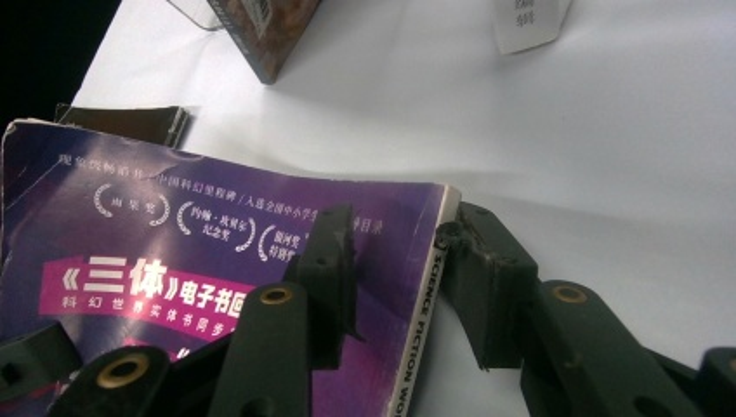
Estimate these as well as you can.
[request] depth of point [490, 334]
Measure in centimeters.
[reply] 7.0 centimeters
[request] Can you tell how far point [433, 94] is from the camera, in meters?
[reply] 0.133 meters
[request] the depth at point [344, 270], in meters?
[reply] 0.077 meters
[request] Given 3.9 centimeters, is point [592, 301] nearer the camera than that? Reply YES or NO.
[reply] NO
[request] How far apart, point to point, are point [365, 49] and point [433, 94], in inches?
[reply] 1.8 inches
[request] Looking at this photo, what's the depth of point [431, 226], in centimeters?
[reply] 8.7 centimeters
